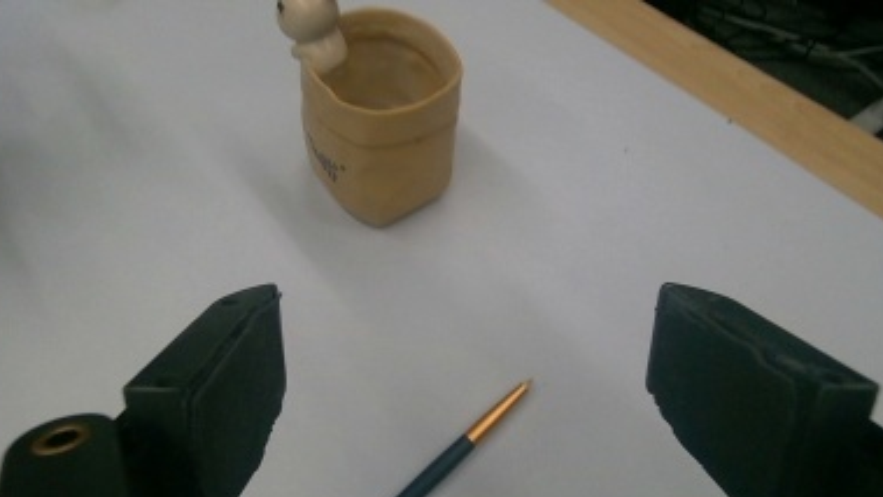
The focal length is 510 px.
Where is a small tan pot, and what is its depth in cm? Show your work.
Pixel: (362, 159)
Edges: (304, 117), (455, 117)
Span in the image = 455 − 304 = 151 px
Real span ≈ 7.2 cm
Distance = focal length × real span ÷ span in the image = 510 × 7.2 ÷ 151 = 24.3 cm
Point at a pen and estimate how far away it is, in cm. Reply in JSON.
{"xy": [441, 467], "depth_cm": 20.4}
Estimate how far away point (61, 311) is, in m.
0.24
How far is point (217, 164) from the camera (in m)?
0.29
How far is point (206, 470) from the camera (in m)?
0.07
